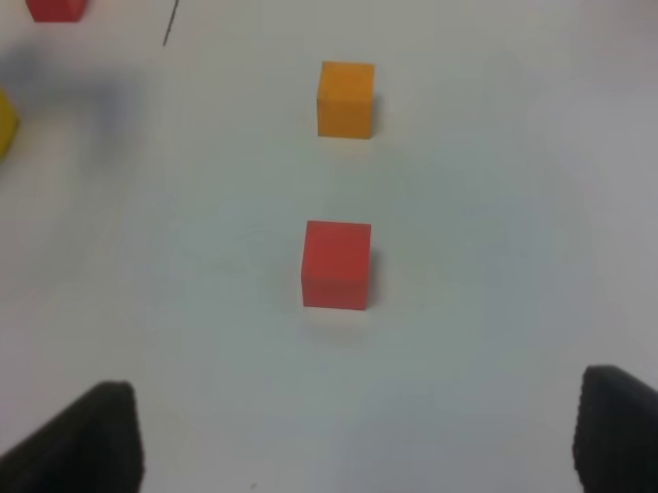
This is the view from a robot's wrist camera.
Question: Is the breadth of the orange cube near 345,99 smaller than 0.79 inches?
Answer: no

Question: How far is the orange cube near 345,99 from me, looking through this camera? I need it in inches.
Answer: ~17.7 inches

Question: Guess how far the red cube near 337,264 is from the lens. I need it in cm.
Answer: ~36.8 centimeters

